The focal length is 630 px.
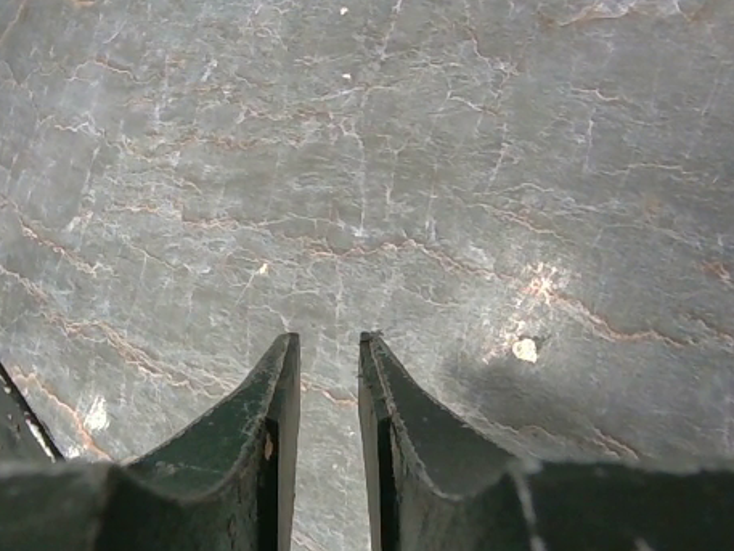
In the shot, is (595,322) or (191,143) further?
(191,143)

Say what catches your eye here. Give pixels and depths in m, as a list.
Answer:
- bare table (579, 100): 0.172 m

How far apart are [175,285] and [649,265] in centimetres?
17.1

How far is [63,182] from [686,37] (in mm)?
272

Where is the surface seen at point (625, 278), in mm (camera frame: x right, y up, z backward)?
(64, -1, -159)

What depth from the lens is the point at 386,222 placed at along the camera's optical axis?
199 mm

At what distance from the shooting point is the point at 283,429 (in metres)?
0.100

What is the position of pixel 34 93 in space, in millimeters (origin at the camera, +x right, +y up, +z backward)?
(-183, 100, -335)

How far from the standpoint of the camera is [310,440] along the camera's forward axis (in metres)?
0.200

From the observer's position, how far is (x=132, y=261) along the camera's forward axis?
0.264m

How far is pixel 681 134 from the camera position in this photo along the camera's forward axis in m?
0.157

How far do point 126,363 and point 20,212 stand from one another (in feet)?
0.419

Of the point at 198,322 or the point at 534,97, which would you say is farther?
the point at 198,322

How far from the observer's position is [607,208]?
16.4cm

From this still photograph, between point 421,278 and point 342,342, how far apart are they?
3.3 centimetres

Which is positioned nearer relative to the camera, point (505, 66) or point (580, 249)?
point (580, 249)

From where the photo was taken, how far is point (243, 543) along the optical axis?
60mm

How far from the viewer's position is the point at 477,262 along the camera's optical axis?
7.10 inches
